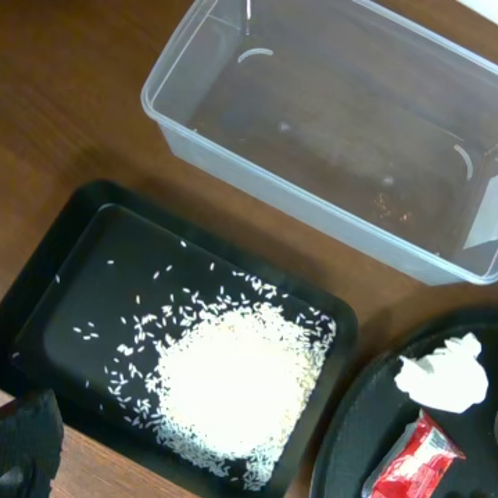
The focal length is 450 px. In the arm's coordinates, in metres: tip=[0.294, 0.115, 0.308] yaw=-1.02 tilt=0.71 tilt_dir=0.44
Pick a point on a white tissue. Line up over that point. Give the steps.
White tissue: pixel (443, 380)
Going straight down, the gripper lands at: (246, 375)
Gap right in the picture ≈ 0.164 m
Gap up in the picture ≈ -0.002 m
Picture right, in the arm's axes = (cos(yaw), sin(yaw)) = (cos(-1.02), sin(-1.02)) = (0.523, -0.852)
Picture up, in the arm's axes = (-sin(yaw), cos(yaw)) = (0.852, 0.523)
Move = gap right × picture right + gap up × picture up = 0.164 × (0.523, -0.852) + (-0.002) × (0.852, 0.523) = (0.084, -0.141) m
Goal = tip + move = (0.294, 0.115) + (0.084, -0.141) = (0.378, -0.026) m
Length of the move = √(0.084² + (-0.141)²) = 0.164 m
Lined up to begin with (within 0.02 m)? 0.164 ≥ 0.02, so no
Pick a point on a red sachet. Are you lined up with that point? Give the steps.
Red sachet: pixel (407, 477)
Going straight down, the gripper lands at: (246, 375)
Gap right in the picture ≈ 0.139 m
Gap up in the picture ≈ -0.084 m
Picture right, in the arm's axes = (cos(yaw), sin(yaw)) = (cos(-1.02), sin(-1.02)) = (0.523, -0.852)
Picture up, in the arm's axes = (-sin(yaw), cos(yaw)) = (0.852, 0.523)
Move = gap right × picture right + gap up × picture up = 0.139 × (0.523, -0.852) + (-0.084) × (0.852, 0.523) = (0.001, -0.162) m
Goal = tip + move = (0.294, 0.115) + (0.001, -0.162) = (0.295, -0.047) m
Length of the move = √(0.001² + (-0.162)²) = 0.162 m
Lined up (within 0.02 m)? 0.162 ≥ 0.02, so no
